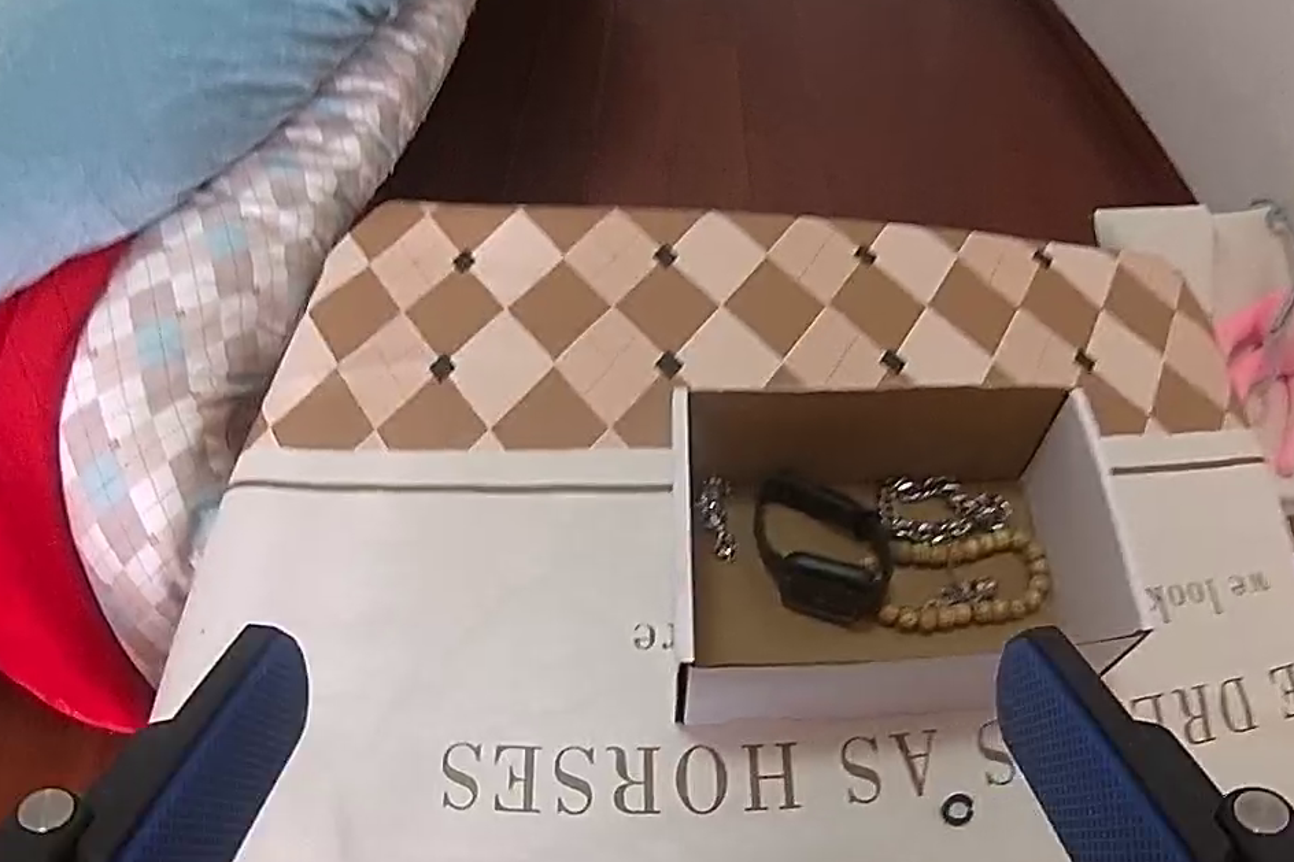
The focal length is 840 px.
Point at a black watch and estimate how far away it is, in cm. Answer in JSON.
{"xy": [834, 591], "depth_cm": 33.0}
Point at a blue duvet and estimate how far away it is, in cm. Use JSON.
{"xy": [73, 40], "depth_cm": 39.8}
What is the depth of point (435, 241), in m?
0.506
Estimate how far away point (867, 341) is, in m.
0.451
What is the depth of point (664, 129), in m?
1.355
